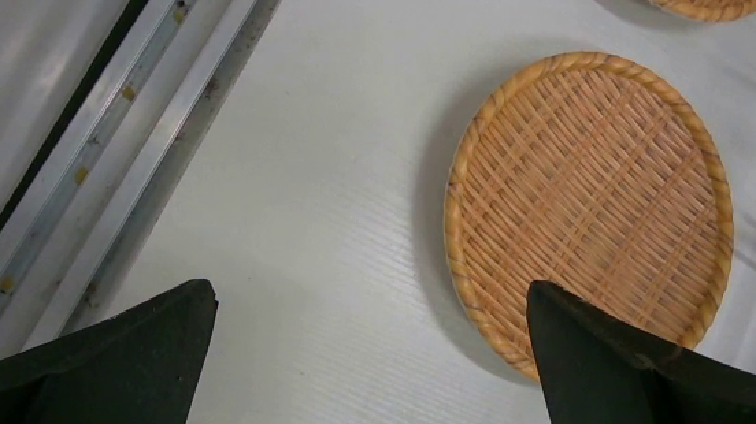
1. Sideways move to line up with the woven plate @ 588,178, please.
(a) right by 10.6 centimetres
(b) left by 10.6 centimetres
a
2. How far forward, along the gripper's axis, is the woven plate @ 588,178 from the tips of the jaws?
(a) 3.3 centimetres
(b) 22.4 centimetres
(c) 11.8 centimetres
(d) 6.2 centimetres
c
